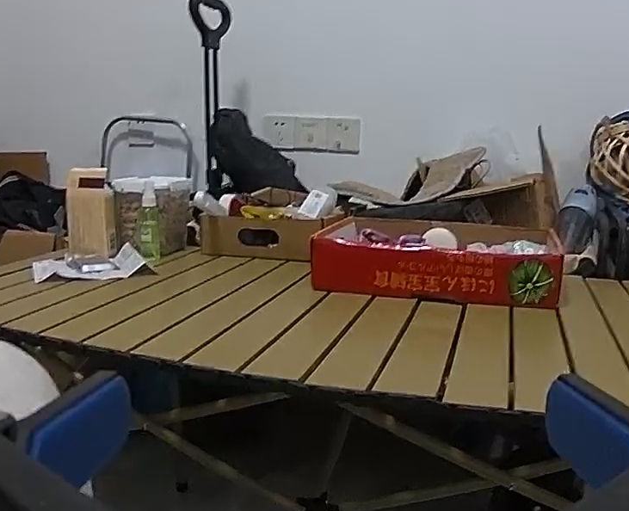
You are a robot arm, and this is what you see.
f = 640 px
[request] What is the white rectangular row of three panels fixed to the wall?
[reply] It is a row of electrical wall sockets.
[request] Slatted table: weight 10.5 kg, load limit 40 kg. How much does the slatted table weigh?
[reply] The slatted table weighs 10.5 kg.
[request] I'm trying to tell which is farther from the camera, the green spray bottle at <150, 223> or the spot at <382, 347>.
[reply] The green spray bottle.
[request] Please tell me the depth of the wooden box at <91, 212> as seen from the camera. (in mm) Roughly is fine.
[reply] 1021 mm.
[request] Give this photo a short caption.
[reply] Boxes and clutter on a slatted table
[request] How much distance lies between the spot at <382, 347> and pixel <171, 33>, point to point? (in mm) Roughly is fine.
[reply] 1379 mm.
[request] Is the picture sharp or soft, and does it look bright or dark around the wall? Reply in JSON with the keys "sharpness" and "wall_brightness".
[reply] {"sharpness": "soft", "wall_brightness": "bright"}
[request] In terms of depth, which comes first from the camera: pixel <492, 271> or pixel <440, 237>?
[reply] Pixel <492, 271>.
